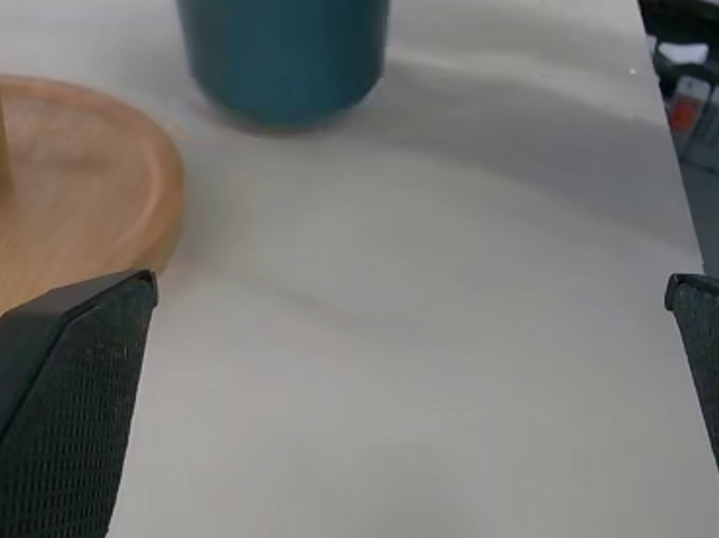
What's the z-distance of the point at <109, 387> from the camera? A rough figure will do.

8 centimeters

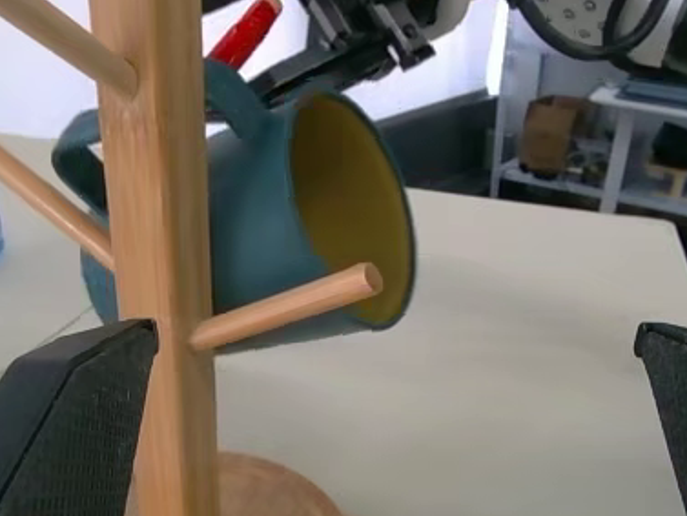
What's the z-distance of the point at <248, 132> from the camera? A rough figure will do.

22 centimeters

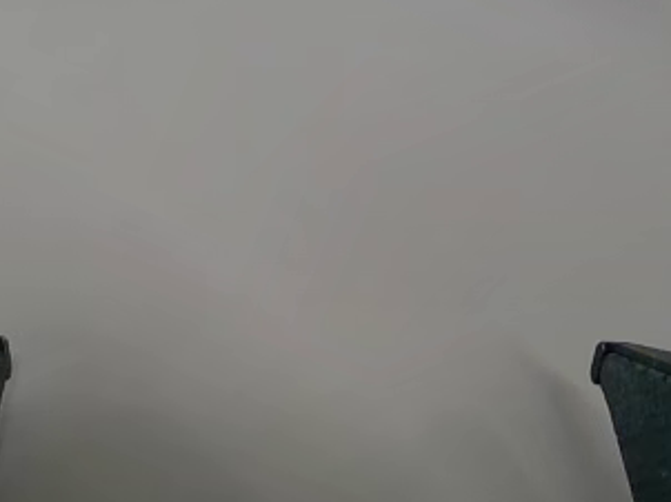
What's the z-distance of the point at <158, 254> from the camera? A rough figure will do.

12 centimeters

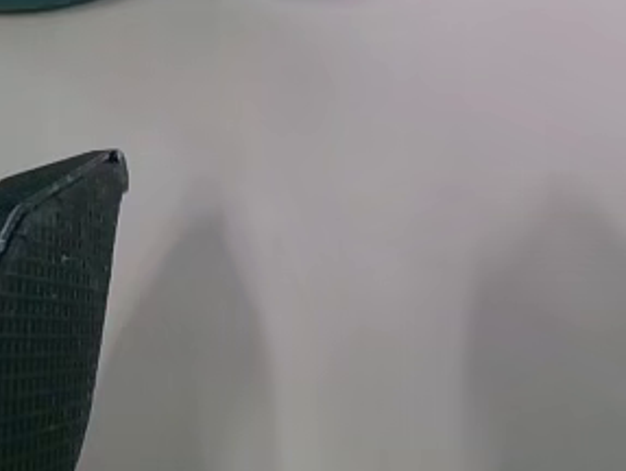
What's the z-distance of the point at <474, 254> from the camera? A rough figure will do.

12 centimeters

